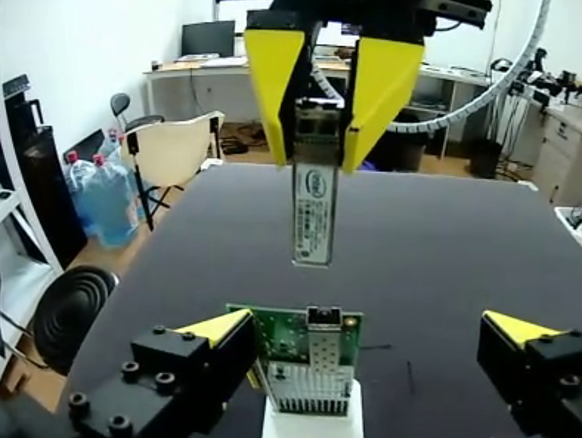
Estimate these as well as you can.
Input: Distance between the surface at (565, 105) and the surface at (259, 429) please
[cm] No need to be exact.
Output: about 228 centimetres
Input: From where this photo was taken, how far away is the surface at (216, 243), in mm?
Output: about 416 millimetres
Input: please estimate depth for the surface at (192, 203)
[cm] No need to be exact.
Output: about 50 centimetres
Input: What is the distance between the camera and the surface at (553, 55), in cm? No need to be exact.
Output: about 178 centimetres
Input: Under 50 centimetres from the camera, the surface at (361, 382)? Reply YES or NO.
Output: YES
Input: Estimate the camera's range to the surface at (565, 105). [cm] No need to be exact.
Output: about 133 centimetres
